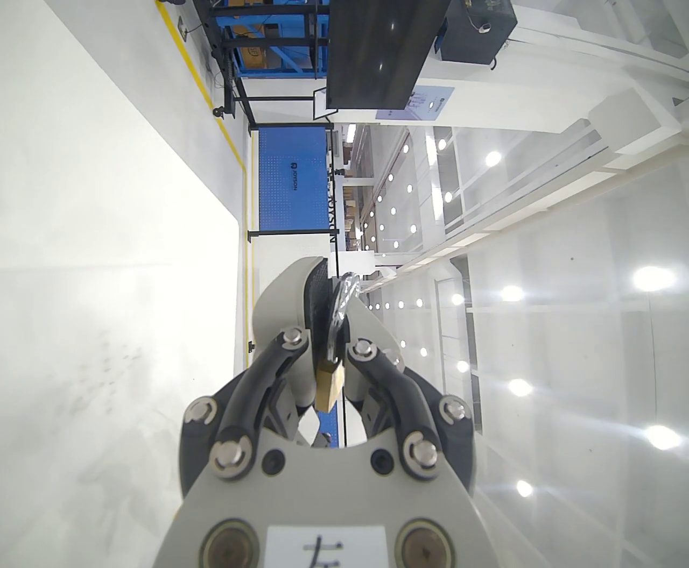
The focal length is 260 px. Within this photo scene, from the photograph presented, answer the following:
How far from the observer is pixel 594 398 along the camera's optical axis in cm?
373.9

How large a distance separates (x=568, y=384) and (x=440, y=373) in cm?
318.1

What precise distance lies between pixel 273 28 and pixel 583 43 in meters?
3.641

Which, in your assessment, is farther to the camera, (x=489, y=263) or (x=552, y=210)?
(x=489, y=263)

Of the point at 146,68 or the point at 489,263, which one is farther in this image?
the point at 489,263

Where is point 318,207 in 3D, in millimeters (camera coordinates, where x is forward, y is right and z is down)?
(3375, -219, -1007)

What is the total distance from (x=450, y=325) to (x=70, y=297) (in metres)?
7.297

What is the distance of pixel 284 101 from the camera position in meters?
3.074

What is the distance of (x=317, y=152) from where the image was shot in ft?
11.157

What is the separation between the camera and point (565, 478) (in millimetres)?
4061

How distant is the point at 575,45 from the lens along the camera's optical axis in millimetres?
2656

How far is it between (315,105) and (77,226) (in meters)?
3.225

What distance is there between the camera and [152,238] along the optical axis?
35.1 cm

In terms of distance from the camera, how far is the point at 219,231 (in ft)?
1.969

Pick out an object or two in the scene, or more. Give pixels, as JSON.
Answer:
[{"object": "brass padlock", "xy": [328, 387]}]

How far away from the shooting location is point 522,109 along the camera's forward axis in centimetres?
311.5

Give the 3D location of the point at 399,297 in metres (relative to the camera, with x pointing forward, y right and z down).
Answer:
(8.339, 2.068, 0.418)

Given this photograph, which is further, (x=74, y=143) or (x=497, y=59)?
(x=497, y=59)
